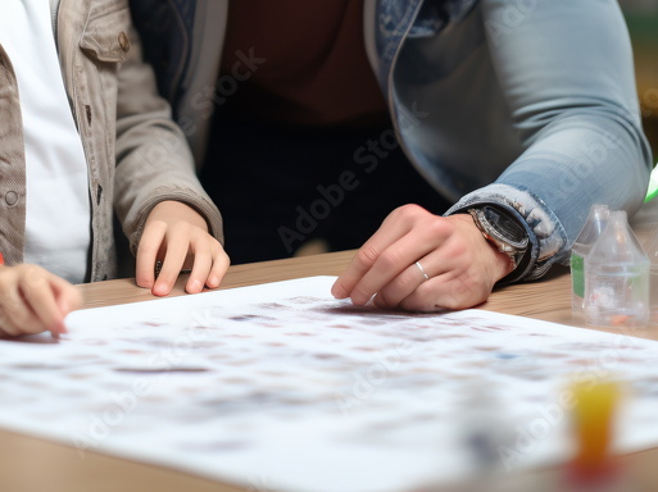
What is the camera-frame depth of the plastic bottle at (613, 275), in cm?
186.4
